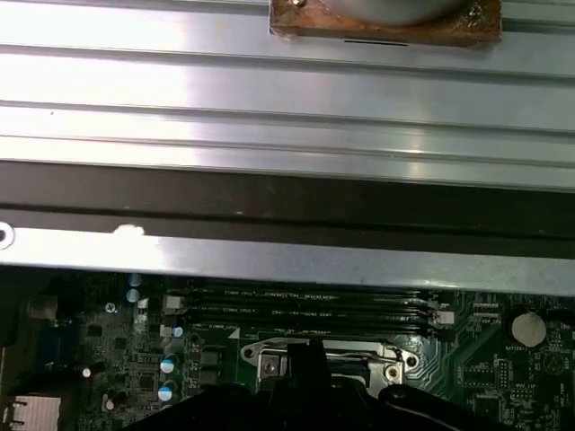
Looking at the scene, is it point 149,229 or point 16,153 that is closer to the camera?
point 149,229

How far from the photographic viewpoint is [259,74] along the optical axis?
0.244 m

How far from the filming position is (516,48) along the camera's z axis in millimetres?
246

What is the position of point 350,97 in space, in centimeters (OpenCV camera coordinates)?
(4.5, -8.4, 24.4)

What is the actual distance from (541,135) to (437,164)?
7.7cm

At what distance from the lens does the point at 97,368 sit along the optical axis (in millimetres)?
198

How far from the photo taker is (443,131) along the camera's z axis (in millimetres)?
246

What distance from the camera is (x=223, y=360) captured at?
0.205m

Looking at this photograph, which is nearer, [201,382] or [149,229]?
[149,229]

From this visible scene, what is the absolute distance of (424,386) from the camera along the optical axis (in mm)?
205

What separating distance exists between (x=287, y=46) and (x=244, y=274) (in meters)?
0.222

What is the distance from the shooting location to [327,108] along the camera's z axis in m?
0.244

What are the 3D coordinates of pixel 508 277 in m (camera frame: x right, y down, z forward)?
(0.039, 0.010, 0.062)

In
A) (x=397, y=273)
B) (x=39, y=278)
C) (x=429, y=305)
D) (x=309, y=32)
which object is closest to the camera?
(x=397, y=273)

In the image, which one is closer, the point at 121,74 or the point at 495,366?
the point at 495,366

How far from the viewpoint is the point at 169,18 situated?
0.243 metres

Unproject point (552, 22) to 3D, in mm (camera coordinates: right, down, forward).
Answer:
(187, -138, 248)

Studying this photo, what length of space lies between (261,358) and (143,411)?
74 mm

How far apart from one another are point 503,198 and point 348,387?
7.6cm

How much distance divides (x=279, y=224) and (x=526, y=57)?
0.275 meters

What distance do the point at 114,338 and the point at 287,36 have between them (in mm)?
222

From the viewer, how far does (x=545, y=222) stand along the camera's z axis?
2.43 inches

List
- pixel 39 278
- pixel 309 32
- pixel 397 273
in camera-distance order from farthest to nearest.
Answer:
pixel 309 32
pixel 39 278
pixel 397 273
